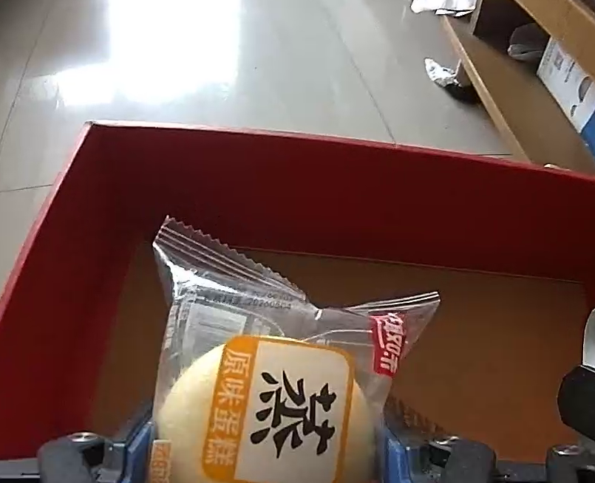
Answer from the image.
Question: Which is nearer to us in this shot, the spot at pixel (245,153) or the spot at pixel (300,418)?
Answer: spot at pixel (300,418)

Question: Which is nearer to us in this shot, the spot at pixel (585,19) or the spot at pixel (195,64)?
Answer: spot at pixel (585,19)

Question: Which is nearer to us in this shot, the spot at pixel (579,311) or the spot at pixel (396,124)?
Answer: spot at pixel (579,311)

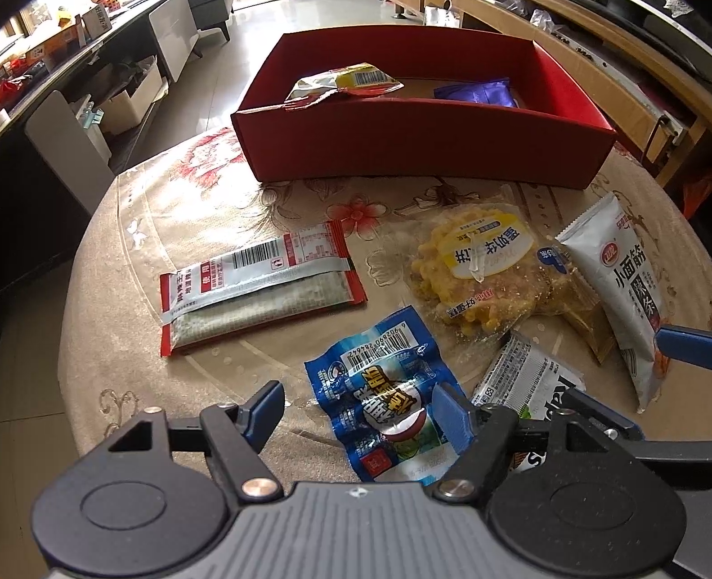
Question: Which is nearer to us in this shot, the spot at pixel (538,334) or the spot at pixel (357,454)?
Answer: spot at pixel (357,454)

Question: Which is nearer to us in this shot, the spot at pixel (400,368) or the spot at pixel (185,263)?
Answer: spot at pixel (400,368)

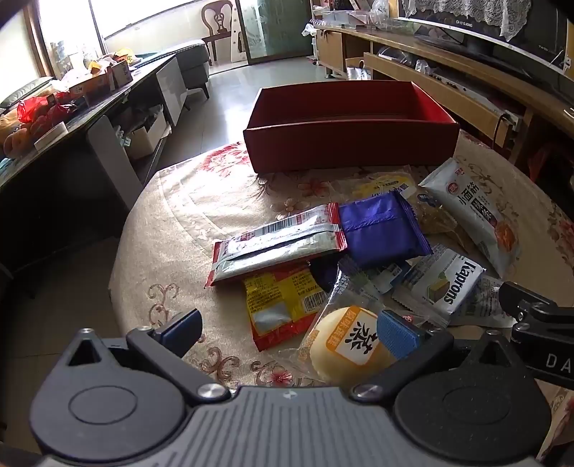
Question: Which is nearer to us in this shot, the spot at pixel (415,252) or the spot at pixel (276,89)?
Answer: spot at pixel (415,252)

Question: Which is nearer to us in this shot, the spot at pixel (278,181) or the spot at pixel (467,347)?
Answer: spot at pixel (467,347)

